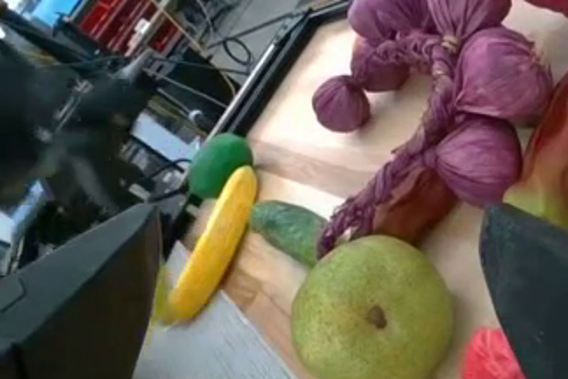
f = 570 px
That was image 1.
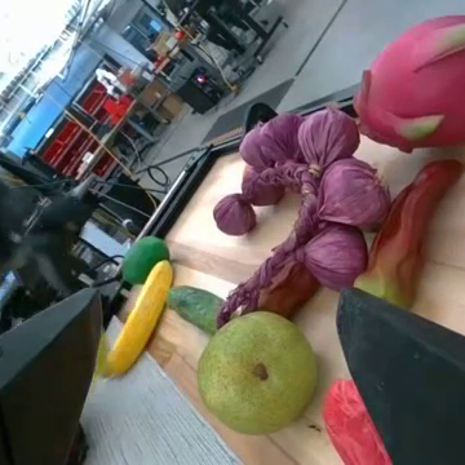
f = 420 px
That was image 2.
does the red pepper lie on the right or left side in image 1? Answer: Right.
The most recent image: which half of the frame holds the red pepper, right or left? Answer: Right.
